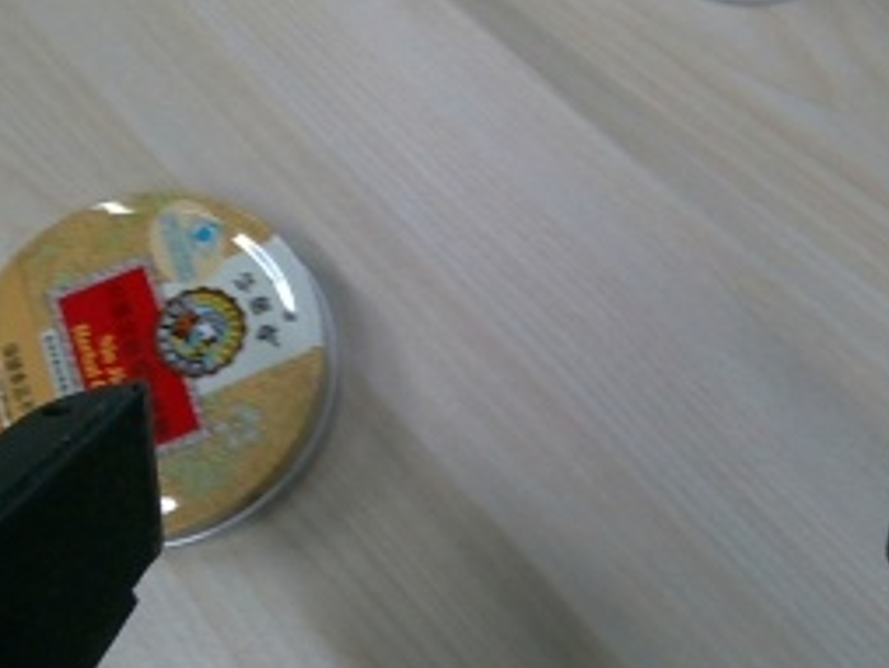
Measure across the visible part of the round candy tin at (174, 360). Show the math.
True size ~ 6.9 cm
Opposite edges: (6, 272), (319, 436)
Size in pixels = sqrt((319 - 6)**2 + (436 - 272)**2) = 353 px
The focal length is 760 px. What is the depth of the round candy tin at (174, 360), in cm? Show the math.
Distance = focal length * true size / size in pixels = 760 * 6.9 / 353 = 14.9 cm
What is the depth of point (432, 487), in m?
0.158
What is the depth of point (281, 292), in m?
0.146
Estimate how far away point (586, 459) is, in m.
0.159
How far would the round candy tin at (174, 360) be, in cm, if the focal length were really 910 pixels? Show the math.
Distance = focal length * true size / size in pixels = 910 * 6.9 / 353 = 17.8 cm
